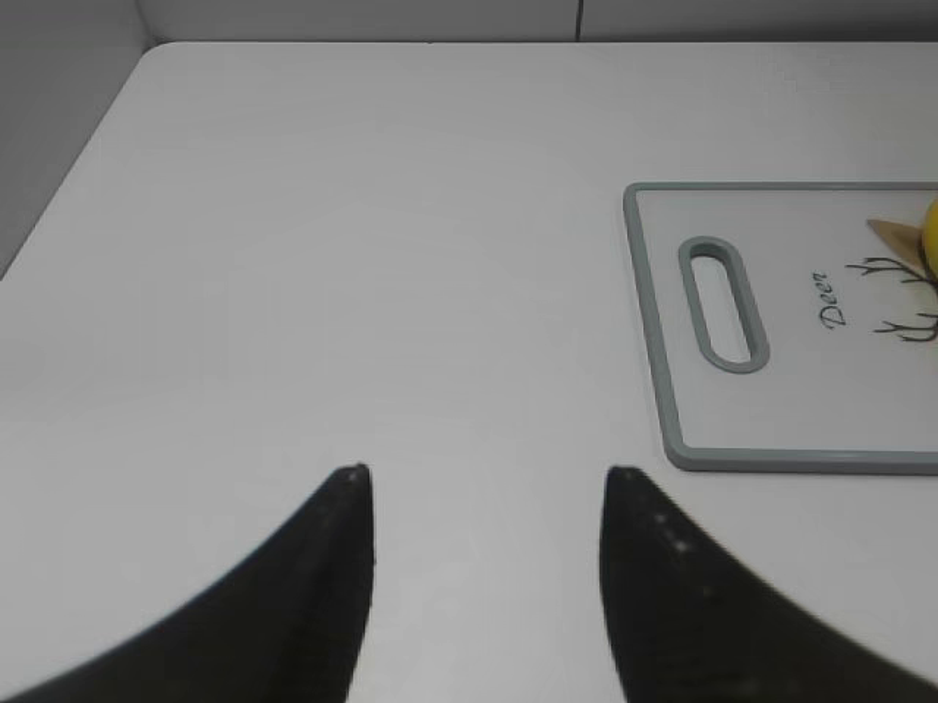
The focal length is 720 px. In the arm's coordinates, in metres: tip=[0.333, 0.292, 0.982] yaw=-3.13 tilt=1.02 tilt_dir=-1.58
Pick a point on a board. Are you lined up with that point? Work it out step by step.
Board: pixel (654, 322)
Going straight down, the gripper lands: below the image
Error right in the image ≈ 0.112 m
Error up in the image ≈ 0.224 m
Image right, in the arm's axes = (cos(yaw), sin(yaw)) = (cos(-3.13), sin(-3.13)) = (-1.000, -0.012)
Image up, in the arm's axes = (-sin(yaw), cos(yaw)) = (0.012, -1.000)
Move = error right × image right + error up × image up = 0.112 × (-1.000, -0.012) + 0.224 × (0.012, -1.000) = (-0.109, -0.225) m
Goal = tip + move = (0.333, 0.292) + (-0.109, -0.225) = (0.224, 0.067) m
Distance to move = √((-0.109)² + (-0.225)²) = 0.250 m
Lined up (within 0.02 m)? 0.250 ≥ 0.02, so no
